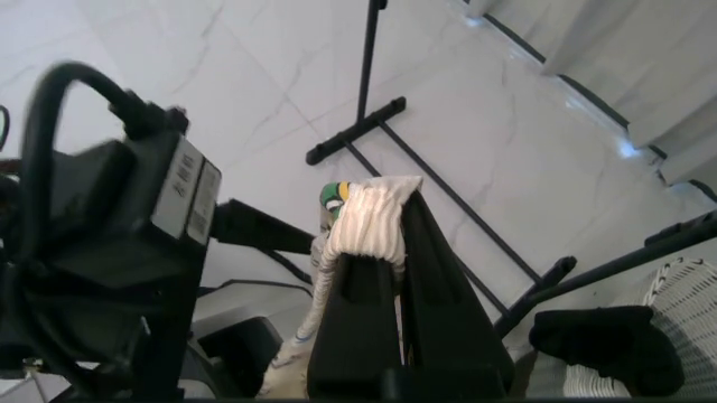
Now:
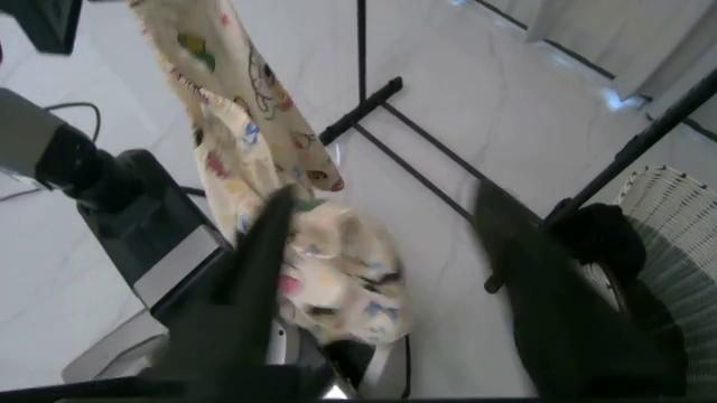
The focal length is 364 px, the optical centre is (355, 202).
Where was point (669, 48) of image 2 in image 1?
[694, 106]
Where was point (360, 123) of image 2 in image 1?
[354, 144]
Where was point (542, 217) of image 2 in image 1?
[541, 275]
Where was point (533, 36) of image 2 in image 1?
[549, 69]
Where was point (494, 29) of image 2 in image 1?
[509, 57]
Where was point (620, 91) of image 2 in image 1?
[633, 139]
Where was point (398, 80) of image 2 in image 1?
[401, 100]
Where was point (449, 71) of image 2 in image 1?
[457, 96]
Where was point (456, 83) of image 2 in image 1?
[463, 111]
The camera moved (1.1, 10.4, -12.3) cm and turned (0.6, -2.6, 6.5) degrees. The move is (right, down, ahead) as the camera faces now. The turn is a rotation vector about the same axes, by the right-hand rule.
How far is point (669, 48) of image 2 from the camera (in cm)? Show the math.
In image 1: (694, 106)
Lens distortion: too large to triangulate
Depth ≈ 114.6 cm
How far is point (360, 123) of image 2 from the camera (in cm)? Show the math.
In image 1: (354, 144)
Lens distortion: small
With the camera's turn undone = (354, 144) rotated by (-0.6, 2.6, -6.5) degrees = (364, 147)
Disparity in y = 147 − 123 = 24 px
Pixels from centre = 147 − 202 = -55 px
Depth = (focal length × move down − pixels from centre × move ahead) ÷ disparity = (364 × 10.4 − (-55) × (-12.3)) ÷ 24 = (3785.6 − 676.5) ÷ 24 = 3109.1 ÷ 24 = 129.5 cm
